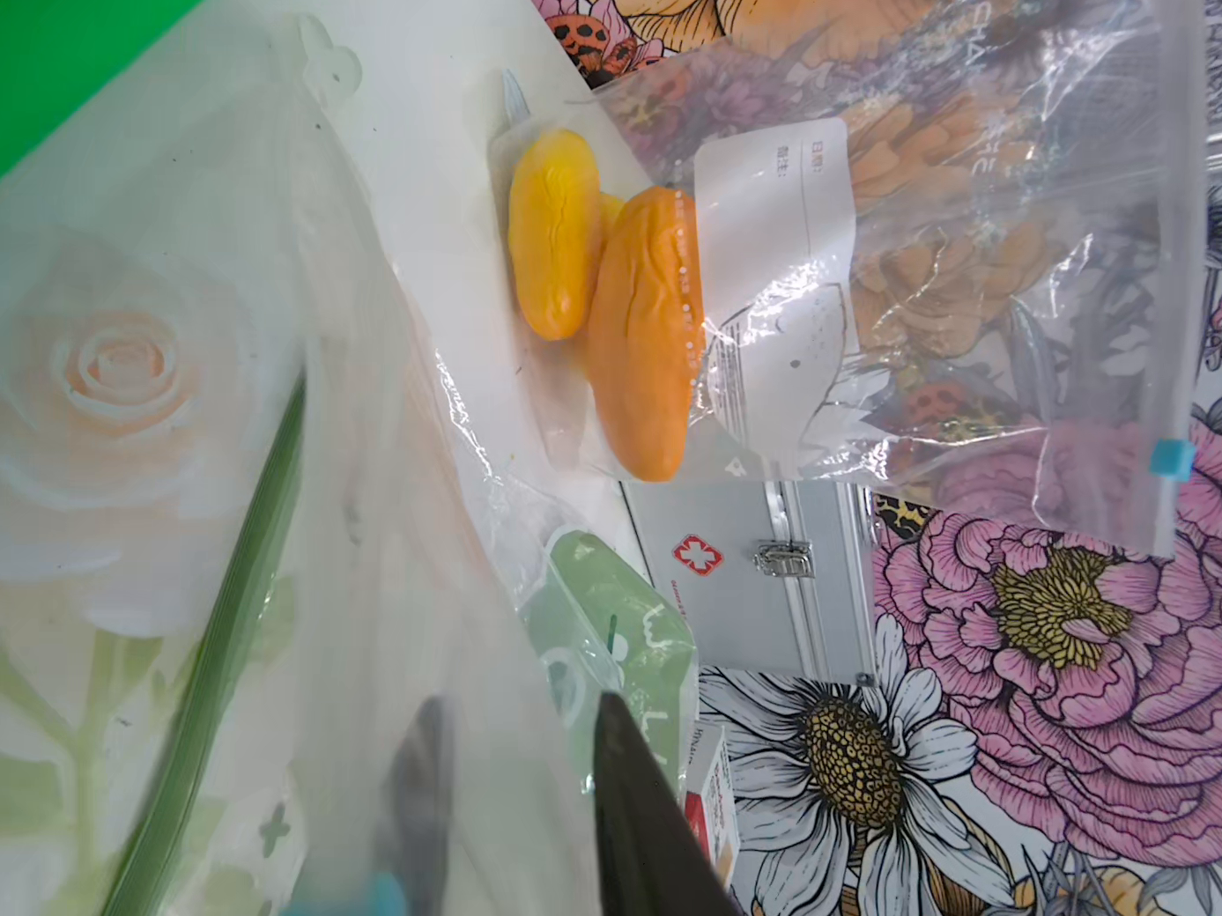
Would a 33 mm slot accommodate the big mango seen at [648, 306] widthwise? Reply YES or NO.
NO

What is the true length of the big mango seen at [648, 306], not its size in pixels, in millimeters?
157

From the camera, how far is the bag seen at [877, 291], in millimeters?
296

